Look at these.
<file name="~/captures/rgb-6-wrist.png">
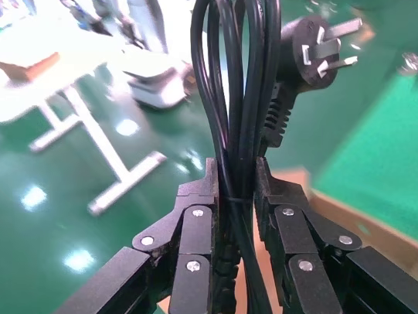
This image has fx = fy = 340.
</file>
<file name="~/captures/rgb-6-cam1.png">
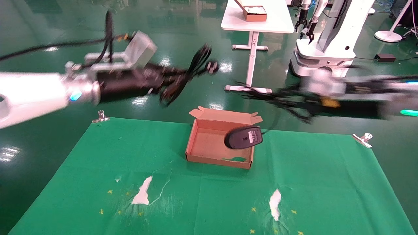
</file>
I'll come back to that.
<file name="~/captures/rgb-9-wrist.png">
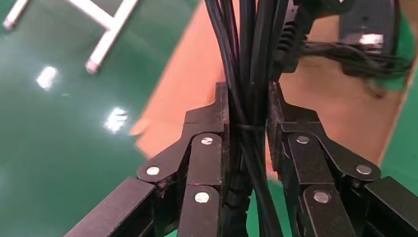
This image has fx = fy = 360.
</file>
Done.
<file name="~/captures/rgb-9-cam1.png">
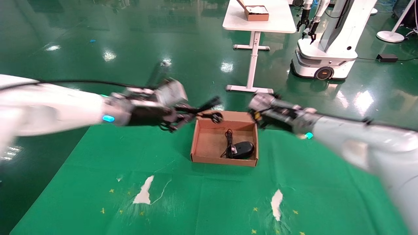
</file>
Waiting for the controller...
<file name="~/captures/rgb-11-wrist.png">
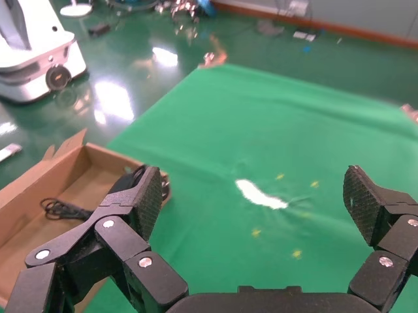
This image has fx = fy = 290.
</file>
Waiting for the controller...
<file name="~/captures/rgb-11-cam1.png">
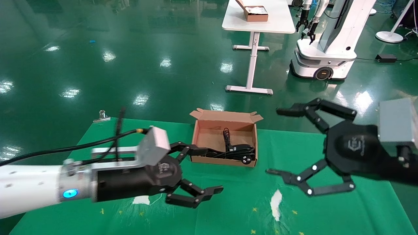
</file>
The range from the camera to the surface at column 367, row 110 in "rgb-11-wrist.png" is 64.1 cm.
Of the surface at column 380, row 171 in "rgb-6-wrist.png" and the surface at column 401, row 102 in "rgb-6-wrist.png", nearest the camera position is the surface at column 380, row 171 in "rgb-6-wrist.png".
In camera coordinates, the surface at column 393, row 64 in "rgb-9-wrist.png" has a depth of 32.6 cm.
